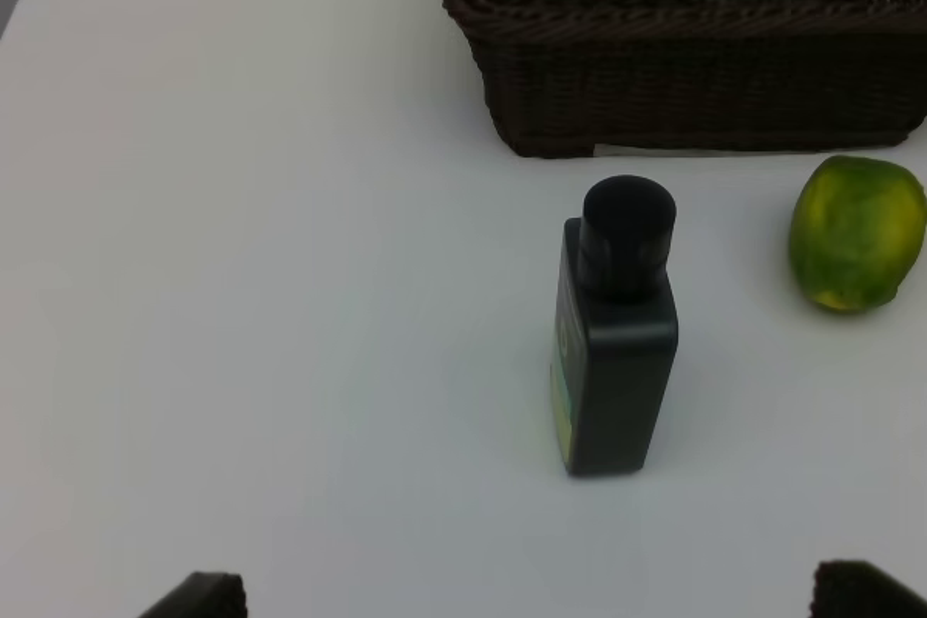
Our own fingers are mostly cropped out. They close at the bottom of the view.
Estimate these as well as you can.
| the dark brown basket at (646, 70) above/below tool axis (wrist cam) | up 3 centimetres |
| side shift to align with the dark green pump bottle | right 4 centimetres |
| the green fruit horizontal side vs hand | right |
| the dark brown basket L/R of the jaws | right |
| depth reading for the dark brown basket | 47 centimetres |
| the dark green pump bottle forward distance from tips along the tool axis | 22 centimetres |
